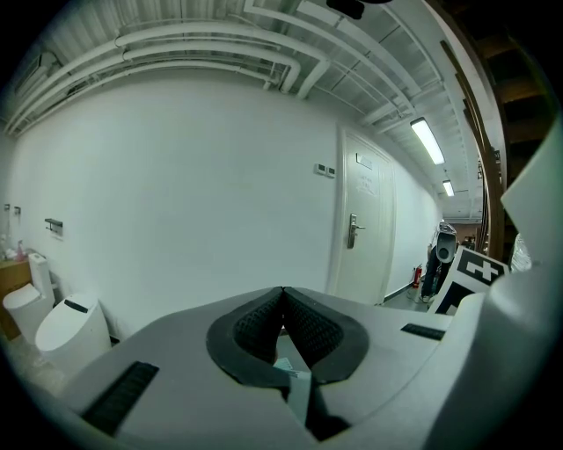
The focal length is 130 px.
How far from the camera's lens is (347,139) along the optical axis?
54.80 inches

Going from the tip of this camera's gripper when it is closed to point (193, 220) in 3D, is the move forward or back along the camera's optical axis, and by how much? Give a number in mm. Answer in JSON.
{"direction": "forward", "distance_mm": 740}

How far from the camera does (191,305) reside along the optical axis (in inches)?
32.75

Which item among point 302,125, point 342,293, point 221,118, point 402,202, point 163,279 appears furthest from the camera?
point 402,202

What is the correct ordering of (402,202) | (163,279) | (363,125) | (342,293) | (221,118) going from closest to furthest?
(163,279) < (221,118) < (342,293) < (363,125) < (402,202)

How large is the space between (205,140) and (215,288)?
117.2 centimetres

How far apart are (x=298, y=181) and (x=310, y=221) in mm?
379

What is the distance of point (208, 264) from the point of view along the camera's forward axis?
2.917 ft

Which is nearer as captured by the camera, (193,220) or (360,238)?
(193,220)

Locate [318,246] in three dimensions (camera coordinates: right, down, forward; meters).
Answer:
(0.354, 0.212, 1.213)

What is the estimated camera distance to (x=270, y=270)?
1051mm

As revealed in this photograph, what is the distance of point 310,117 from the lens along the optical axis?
120.6 cm

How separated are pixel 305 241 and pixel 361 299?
1257 mm

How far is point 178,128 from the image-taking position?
0.785 metres

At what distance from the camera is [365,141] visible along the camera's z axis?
59.97 inches

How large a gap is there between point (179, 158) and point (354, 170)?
5.750 feet

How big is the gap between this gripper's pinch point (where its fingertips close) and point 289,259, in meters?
1.033

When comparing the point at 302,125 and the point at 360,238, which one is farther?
the point at 360,238

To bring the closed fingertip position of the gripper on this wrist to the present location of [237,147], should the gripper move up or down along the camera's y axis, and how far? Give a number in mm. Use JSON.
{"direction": "up", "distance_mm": 677}

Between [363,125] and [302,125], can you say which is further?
[363,125]

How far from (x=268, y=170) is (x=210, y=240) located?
2.324 ft

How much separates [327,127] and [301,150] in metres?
0.547

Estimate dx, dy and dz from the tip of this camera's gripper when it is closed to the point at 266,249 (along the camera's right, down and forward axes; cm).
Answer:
(-12.7, 14.6, 92.7)

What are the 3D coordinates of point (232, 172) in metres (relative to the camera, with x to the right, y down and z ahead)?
(-0.372, -0.395, 0.949)

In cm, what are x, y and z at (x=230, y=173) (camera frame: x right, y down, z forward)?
(-38.4, -38.8, 94.5)

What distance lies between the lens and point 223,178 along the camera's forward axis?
925mm

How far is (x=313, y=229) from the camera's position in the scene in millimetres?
1192
